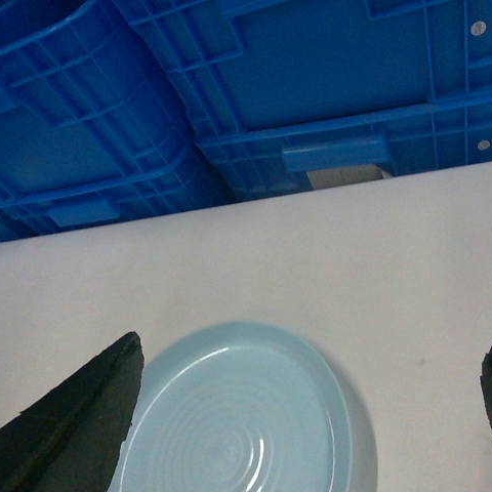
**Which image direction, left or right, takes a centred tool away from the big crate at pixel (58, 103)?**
right

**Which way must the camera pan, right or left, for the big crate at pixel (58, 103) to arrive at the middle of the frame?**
left

